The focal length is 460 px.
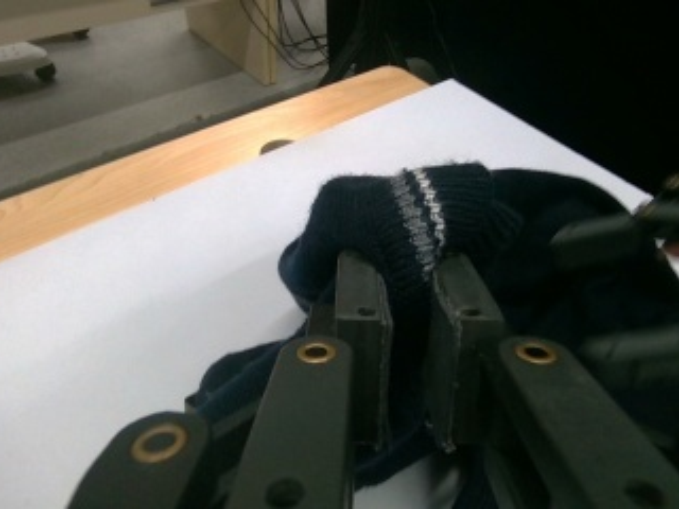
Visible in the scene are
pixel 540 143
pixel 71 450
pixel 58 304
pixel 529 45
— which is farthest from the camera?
pixel 529 45

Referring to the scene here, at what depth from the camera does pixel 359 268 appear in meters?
0.10

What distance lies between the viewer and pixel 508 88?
108.0cm

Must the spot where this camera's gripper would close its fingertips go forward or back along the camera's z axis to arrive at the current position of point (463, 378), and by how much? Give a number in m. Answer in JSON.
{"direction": "back", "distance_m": 0.035}

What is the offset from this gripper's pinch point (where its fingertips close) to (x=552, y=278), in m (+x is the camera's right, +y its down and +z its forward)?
(0.128, 0.009, 0.186)

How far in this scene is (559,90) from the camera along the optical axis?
1.00 metres

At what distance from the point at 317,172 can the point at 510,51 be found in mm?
814

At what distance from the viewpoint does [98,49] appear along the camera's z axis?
1794mm

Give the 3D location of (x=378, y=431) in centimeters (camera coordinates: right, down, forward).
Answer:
(0.7, 3.1, 8.1)

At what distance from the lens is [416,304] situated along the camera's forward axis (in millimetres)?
96

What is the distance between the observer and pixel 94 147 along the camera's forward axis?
1409mm

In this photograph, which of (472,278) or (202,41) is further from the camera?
(202,41)

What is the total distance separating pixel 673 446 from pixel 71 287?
0.37 m

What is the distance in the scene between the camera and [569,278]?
0.30 m

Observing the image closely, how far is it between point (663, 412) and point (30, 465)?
36.2 cm

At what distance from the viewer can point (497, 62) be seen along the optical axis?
1.07 m

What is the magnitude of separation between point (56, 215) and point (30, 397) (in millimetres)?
188

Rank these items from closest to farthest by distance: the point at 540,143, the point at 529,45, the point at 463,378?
the point at 463,378 → the point at 540,143 → the point at 529,45

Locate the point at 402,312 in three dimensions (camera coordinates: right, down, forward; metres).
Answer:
(0.013, 0.012, 0.097)

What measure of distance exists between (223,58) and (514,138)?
1611 mm

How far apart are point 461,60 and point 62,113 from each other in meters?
1.26

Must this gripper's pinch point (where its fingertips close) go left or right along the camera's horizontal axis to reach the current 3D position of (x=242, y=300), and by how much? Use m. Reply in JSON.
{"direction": "left", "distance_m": 0.084}

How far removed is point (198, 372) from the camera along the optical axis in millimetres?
302

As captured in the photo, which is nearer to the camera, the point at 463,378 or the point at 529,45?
the point at 463,378

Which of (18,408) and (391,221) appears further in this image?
(18,408)

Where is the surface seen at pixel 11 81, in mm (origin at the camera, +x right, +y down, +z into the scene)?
(-1128, -596, 1608)

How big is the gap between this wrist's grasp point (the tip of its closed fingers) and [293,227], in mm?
288
